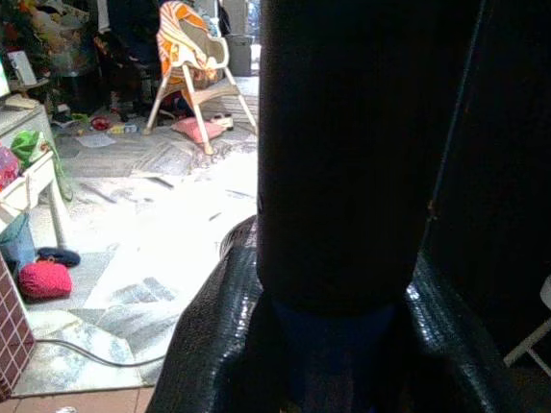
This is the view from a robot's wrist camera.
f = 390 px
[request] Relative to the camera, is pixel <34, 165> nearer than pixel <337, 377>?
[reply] no
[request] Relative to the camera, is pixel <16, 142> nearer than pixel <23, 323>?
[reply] no
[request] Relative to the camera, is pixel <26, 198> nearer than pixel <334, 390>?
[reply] no
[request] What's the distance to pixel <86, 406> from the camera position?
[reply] 969 millimeters
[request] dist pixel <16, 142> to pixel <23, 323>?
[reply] 602 millimeters
